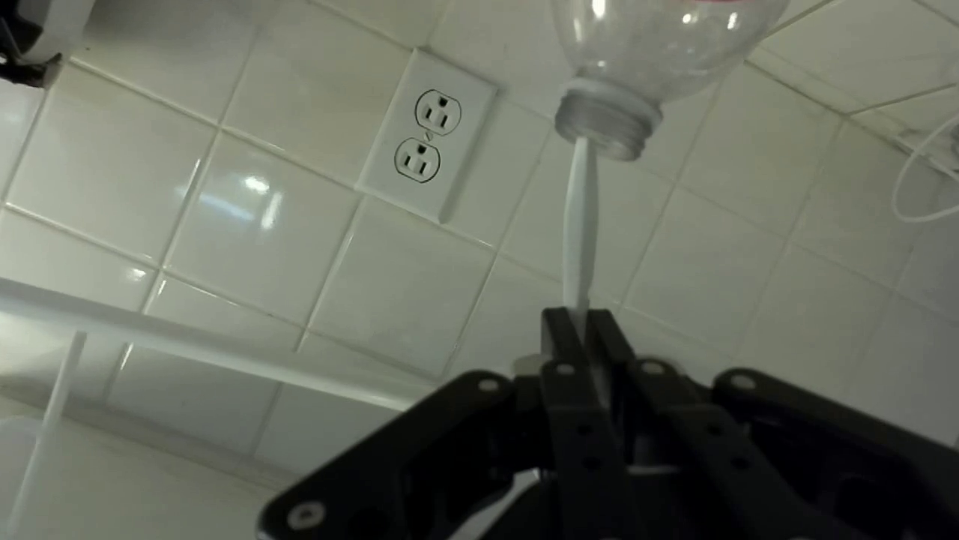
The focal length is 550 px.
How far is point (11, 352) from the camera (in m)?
0.392
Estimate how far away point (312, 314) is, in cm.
41.5
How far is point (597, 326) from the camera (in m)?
0.152
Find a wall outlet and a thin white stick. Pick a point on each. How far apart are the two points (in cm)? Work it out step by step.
Wall outlet: at (440, 102), depth ≈ 40.9 cm
Thin white stick: at (68, 366), depth ≈ 39.8 cm
Offset across the image ≈ 33.2 cm
Depth offset = 40.9 - 39.8 = 1.1 cm
Straight-line distance = √(offset across the image² + depth offset²) = √(33.2² + 1.1²) = 33.2 cm
